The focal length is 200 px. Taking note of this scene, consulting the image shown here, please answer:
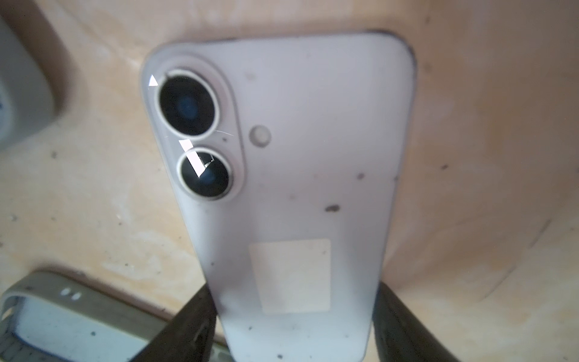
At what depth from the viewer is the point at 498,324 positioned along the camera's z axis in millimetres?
106

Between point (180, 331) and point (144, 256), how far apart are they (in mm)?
36

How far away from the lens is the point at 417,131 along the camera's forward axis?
62mm

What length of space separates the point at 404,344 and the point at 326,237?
4.2 centimetres

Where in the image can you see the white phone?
(301, 141)

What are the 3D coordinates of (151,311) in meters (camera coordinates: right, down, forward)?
(-0.071, 0.062, 0.102)

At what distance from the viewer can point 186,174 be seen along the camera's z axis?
0.185ft

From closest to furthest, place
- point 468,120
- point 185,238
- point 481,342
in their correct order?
point 468,120 < point 185,238 < point 481,342

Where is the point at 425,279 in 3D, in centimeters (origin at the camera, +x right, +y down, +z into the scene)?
(5.8, 4.2, 9.1)

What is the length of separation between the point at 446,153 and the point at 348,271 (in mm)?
50

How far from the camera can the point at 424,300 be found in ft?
0.319

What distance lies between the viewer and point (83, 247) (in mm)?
83

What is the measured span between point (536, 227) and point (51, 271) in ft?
0.656

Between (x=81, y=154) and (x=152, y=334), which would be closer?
(x=81, y=154)

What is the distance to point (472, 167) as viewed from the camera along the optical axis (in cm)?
6.7

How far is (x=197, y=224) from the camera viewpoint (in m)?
0.065

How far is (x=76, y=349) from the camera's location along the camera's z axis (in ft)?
0.381

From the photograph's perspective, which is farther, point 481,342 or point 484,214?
point 481,342
